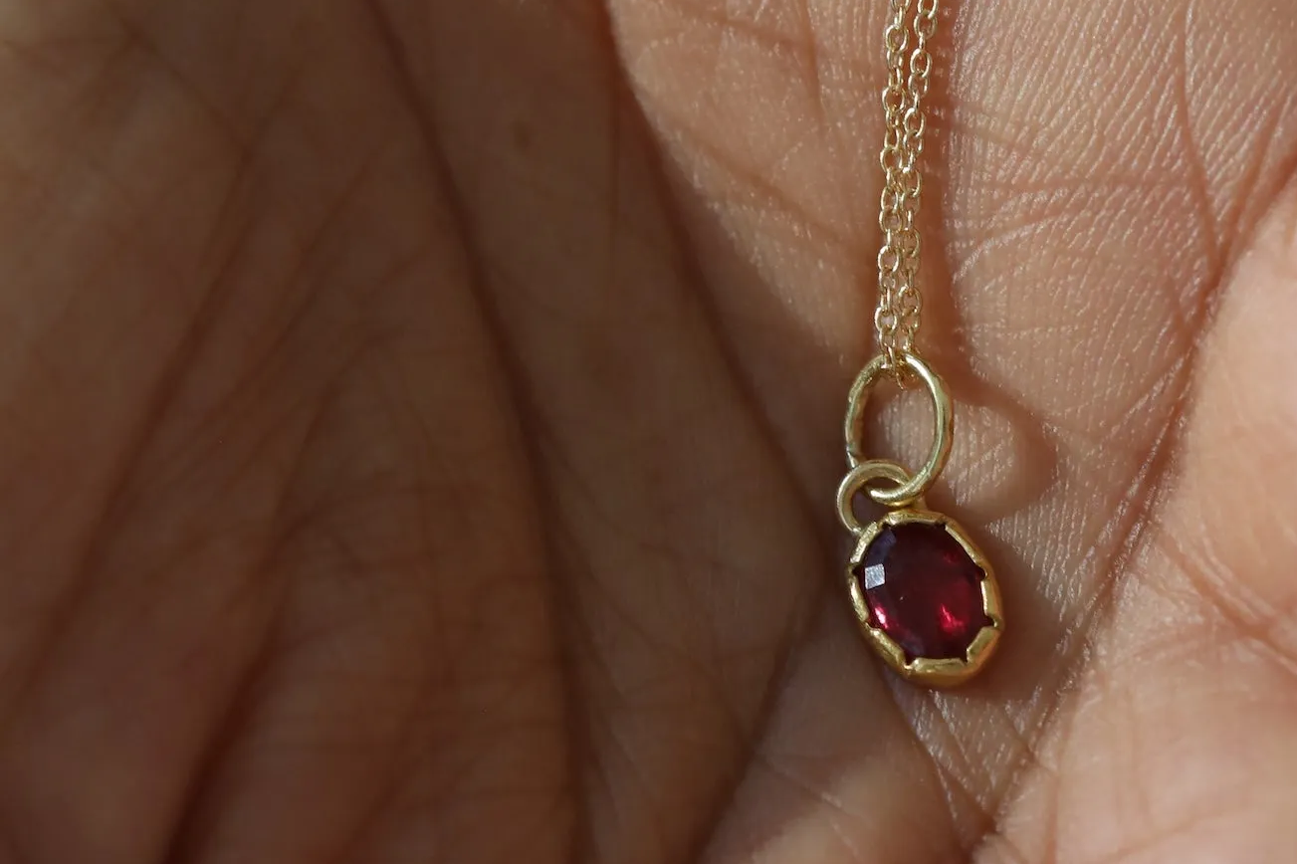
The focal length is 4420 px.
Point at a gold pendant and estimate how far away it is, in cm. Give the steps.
Location: (915, 548)
Opposite edges: (873, 357), (945, 686)
Size in the image = sqrt((945 - 873)^2 + (686 - 357)^2) = 337 px
Real size: about 1.4 cm
Depth = focal length * real size / size in the image = 4420 * 1.4 / 337 = 18.4 cm
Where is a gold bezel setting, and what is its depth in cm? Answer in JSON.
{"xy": [930, 662], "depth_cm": 18.2}
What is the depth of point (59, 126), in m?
0.173
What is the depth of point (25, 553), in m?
0.169
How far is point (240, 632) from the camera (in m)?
0.174
